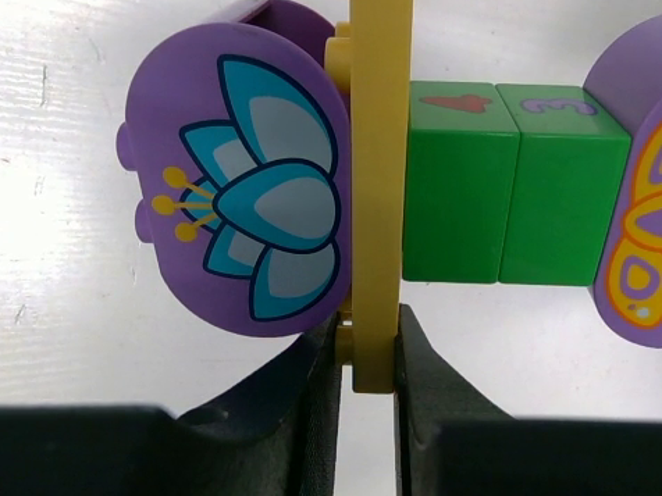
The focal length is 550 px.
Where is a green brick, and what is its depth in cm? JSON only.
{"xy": [462, 135], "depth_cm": 10.2}
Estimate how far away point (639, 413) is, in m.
0.469
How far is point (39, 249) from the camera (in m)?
0.236
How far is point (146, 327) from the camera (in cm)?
26.7
